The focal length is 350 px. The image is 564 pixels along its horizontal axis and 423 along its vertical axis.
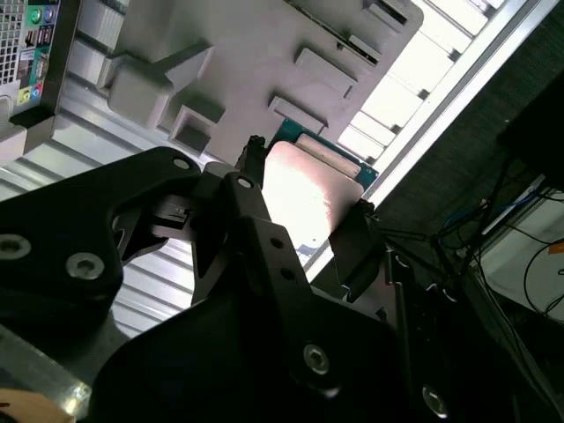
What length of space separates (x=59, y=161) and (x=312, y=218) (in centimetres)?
34.6

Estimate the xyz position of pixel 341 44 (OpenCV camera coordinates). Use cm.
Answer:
(5.2, -14.1, 29.7)

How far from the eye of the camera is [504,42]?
0.297 metres

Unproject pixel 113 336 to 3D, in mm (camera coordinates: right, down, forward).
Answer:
(-31, 23, 63)

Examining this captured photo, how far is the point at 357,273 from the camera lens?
0.431 ft

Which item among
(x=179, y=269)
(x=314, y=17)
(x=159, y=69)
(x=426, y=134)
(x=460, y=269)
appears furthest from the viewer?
(x=460, y=269)

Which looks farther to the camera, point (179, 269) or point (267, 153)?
point (179, 269)

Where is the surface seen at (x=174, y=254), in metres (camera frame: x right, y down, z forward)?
(-0.134, 0.056, 0.440)

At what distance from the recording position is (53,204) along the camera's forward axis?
0.071 m

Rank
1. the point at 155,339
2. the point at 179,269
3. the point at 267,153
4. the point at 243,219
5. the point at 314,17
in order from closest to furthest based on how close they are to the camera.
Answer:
the point at 155,339 → the point at 243,219 → the point at 267,153 → the point at 314,17 → the point at 179,269

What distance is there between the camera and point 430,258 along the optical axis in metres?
1.395

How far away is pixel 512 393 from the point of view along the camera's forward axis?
3.08 inches

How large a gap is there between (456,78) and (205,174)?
0.295 meters

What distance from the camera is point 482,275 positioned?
114.9 cm

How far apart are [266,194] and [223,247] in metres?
0.052

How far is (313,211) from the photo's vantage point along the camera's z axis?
0.148 metres

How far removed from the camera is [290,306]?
0.227 ft

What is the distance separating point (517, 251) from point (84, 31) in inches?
56.73

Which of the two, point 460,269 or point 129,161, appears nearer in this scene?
point 129,161

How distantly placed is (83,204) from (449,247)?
1.458 m

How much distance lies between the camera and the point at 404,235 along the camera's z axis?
1.386 metres

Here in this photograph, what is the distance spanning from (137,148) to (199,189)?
0.298 m

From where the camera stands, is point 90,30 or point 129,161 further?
point 90,30
